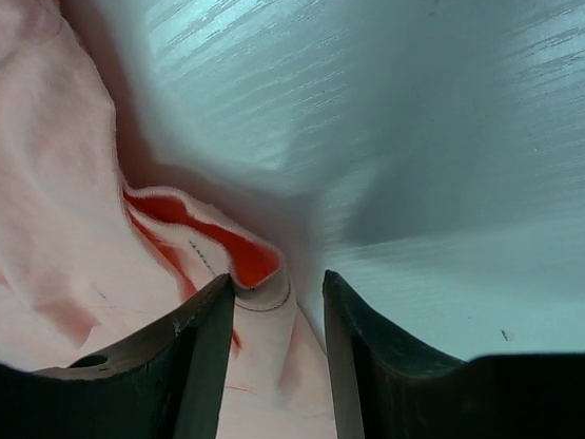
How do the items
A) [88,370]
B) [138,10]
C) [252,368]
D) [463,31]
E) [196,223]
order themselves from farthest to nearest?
1. [252,368]
2. [196,223]
3. [138,10]
4. [463,31]
5. [88,370]

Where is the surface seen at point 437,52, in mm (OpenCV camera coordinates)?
(35, -40, 100)

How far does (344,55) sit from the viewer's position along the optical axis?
0.11m

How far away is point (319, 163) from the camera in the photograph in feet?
0.44

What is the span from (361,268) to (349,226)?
21 millimetres

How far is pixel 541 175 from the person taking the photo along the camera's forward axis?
11.2cm

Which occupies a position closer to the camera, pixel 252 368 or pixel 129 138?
pixel 129 138

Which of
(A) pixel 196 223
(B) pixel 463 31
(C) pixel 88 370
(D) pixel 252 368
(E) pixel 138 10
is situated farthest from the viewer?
(D) pixel 252 368

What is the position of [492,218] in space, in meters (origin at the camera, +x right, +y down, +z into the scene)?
(0.061, 0.000, 0.126)

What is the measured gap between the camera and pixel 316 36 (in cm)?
10.7

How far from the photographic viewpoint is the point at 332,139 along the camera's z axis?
0.13 m

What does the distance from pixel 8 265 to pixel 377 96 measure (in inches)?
7.71

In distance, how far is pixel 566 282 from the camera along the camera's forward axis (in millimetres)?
132

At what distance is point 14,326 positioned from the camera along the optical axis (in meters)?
0.32

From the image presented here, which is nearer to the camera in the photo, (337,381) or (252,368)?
(337,381)

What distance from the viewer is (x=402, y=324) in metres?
0.17

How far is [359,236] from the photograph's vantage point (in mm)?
149

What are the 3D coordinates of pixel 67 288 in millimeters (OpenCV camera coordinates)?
(-121, 37, 223)

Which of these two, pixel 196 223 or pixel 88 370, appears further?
pixel 196 223

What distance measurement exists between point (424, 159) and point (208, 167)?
2.91 inches

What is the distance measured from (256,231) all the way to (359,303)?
64mm

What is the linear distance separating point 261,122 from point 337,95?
1.05 inches
